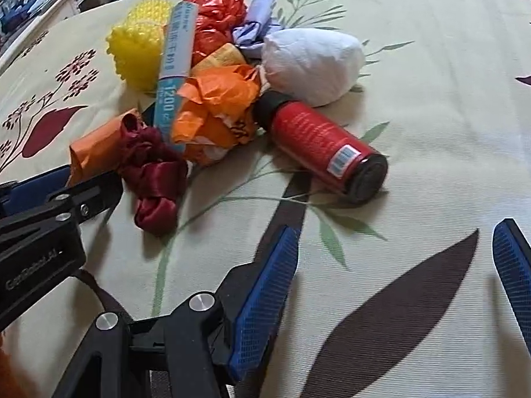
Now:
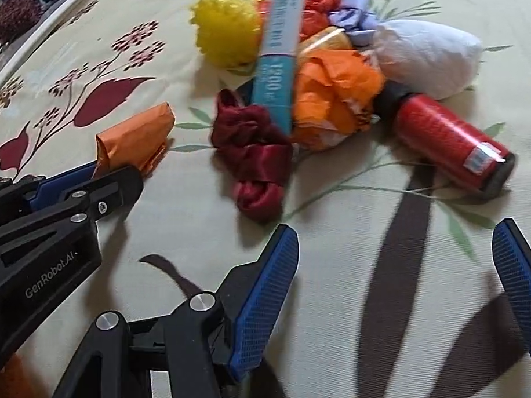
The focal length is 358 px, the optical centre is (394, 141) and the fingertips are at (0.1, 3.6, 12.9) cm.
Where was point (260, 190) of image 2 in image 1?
[153, 205]
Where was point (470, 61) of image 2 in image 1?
[345, 63]
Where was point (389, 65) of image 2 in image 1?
[271, 76]
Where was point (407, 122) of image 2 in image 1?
[279, 131]
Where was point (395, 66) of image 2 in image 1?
[275, 77]
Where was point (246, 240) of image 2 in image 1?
[147, 253]
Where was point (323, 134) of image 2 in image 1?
[205, 149]
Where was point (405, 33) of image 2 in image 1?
[283, 43]
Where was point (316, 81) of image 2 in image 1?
[190, 100]
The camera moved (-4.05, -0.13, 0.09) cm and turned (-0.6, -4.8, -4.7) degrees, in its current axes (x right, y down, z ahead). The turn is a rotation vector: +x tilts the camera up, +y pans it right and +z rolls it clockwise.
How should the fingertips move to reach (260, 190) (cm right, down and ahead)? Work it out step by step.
In image 1: (153, 205)
Lens distortion: too large to triangulate
Estimated depth ≈ 13.1 cm
Right of the camera ≈ -5.2 cm
Down from the camera ≈ 1.9 cm
From the fingertips = (right, down, depth) - fingertips = (-5.2, 1.9, 13.1) - (0.1, 3.6, 12.9) = (-5.3, -1.7, 0.2) cm
Between the fingers? no
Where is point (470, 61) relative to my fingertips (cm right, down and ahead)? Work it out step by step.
In image 1: (345, 63)
Lens distortion: small
Corrected for the turn = (345, 63) rotated by (0.6, 4.8, 4.7) degrees = (382, 57)
Parallax in x = 382 - 470 = -88 px
Pixels from centre = 382 - 394 = -12 px
Depth = (focal length × move right - pixels from centre × move ahead) / parallax = (358 × (-4.05) - (-12) × 0.09) / (-88) = (-1449.9 - (-1.08)) / (-88) = -1448.82 / (-88) = 16.5 cm
Right of the camera = (x - centre x) × depth / focal length = (470 - 394) × 16.5 / 358 = 3.5 cm
Down from the camera = (y - centre y) × depth / focal length = (61 - 141) × 16.5 / 358 = -3.7 cm
From the fingertips = (right, down, depth) - fingertips = (3.5, -3.7, 16.5) - (0.1, 3.6, 12.9) = (3.4, -7.3, 3.6) cm
Between the fingers? no
